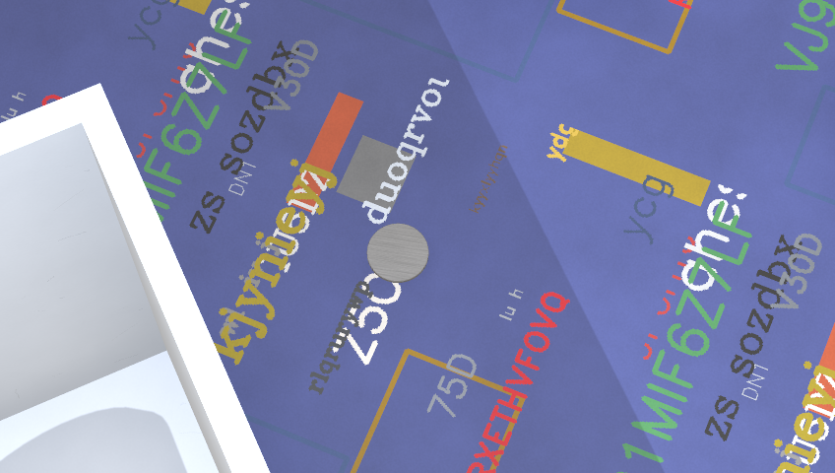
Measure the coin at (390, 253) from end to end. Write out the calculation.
Actual size: about 2.3 cm
Endpoints: (367, 253), (427, 253)
Apparent size = 427 - 367 = 60 px
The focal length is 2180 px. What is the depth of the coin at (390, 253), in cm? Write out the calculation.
Depth = focal length * actual size / apparent size = 2180 * 2.3 / 60 = 83.6 cm
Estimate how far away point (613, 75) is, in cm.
86.7
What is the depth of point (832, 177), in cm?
85.1
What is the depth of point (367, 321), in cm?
83.2
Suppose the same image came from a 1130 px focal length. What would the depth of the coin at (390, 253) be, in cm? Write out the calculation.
Depth = focal length * actual size / apparent size = 1130 * 2.3 / 60 = 43.3 cm
